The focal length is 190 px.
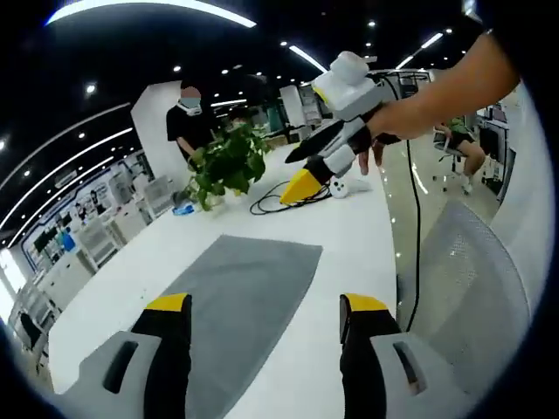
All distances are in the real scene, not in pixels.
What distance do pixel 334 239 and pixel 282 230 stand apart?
0.506ft

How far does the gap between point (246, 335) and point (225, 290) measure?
0.426 ft

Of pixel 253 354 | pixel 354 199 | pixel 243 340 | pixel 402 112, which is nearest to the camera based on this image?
pixel 402 112

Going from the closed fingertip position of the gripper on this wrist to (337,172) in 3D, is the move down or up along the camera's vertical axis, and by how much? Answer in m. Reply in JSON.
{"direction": "up", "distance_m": 0.094}

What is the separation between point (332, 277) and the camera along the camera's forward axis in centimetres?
32.6

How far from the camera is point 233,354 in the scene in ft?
0.77

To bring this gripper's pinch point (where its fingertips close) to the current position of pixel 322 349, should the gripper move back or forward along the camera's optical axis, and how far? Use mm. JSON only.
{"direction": "forward", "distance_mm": 85}

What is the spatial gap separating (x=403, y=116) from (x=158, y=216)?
288.3 centimetres

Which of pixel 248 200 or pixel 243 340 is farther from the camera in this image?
pixel 248 200

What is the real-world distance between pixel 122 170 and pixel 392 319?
22.990ft

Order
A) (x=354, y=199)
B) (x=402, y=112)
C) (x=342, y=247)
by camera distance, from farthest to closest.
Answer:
(x=354, y=199)
(x=342, y=247)
(x=402, y=112)

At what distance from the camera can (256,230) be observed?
0.55 meters

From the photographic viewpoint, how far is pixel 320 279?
0.33 metres

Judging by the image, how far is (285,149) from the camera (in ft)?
5.25

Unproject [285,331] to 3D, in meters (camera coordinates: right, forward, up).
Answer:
(0.019, 0.257, -0.191)

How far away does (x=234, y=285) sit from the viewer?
379 millimetres

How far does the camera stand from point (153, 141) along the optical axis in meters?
2.78

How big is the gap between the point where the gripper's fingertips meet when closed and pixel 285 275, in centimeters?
25.8

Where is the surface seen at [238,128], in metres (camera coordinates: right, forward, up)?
(-0.139, 0.664, 0.331)

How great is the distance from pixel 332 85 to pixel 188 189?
73.2 cm

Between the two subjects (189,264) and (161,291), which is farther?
(189,264)

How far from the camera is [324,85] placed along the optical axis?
0.17 meters

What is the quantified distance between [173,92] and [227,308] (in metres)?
3.70

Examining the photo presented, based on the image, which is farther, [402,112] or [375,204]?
[375,204]

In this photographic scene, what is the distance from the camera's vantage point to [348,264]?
0.34 metres

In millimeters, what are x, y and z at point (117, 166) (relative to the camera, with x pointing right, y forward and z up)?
(-5198, 4390, 1570)

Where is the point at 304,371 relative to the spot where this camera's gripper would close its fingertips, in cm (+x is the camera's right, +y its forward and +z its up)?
(4.6, 6.2, -17.1)
